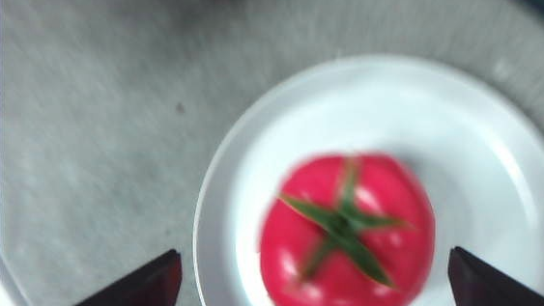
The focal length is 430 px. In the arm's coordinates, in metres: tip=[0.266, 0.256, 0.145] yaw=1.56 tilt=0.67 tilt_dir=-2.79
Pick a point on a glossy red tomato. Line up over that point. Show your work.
Glossy red tomato: pixel (346, 241)
Going straight down, the gripper lands at: (350, 264)
Gap right in the image ~ -0.001 m
Gap up in the image ~ 0.008 m
Image right, in the arm's axes = (cos(yaw), sin(yaw)) = (cos(1.56), sin(1.56)) = (0.011, 1.000)
Image up, in the arm's axes = (-sin(yaw), cos(yaw)) = (-1.000, 0.011)
Move = gap right * image right + gap up * image up = -0.001 * (0.011, 1.000) + 0.008 * (-1.000, 0.011) = (-0.008, -0.001) m
Goal = tip + move = (0.266, 0.256) + (-0.008, -0.001) = (0.258, 0.255) m
Length of the move = sqrt((-0.008)**2 + (-0.001)**2) = 0.008 m
Already lined up (within 0.02 m)? 0.008 < 0.02, so yes
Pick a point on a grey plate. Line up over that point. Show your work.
Grey plate: pixel (510, 169)
Going straight down, the gripper lands at: (350, 264)
Gap right in the image ~ 0.070 m
Gap up in the image ~ 0.047 m
Image right, in the arm's axes = (cos(yaw), sin(yaw)) = (cos(1.56), sin(1.56)) = (0.011, 1.000)
Image up, in the arm's axes = (-sin(yaw), cos(yaw)) = (-1.000, 0.011)
Move = gap right * image right + gap up * image up = 0.070 * (0.011, 1.000) + 0.047 * (-1.000, 0.011) = (-0.046, 0.071) m
Goal = tip + move = (0.266, 0.256) + (-0.046, 0.071) = (0.220, 0.327) m
Length of the move = sqrt((-0.046)**2 + 0.071**2) = 0.085 m
Already lined up (within 0.02 m)? 0.085 >= 0.02, so no
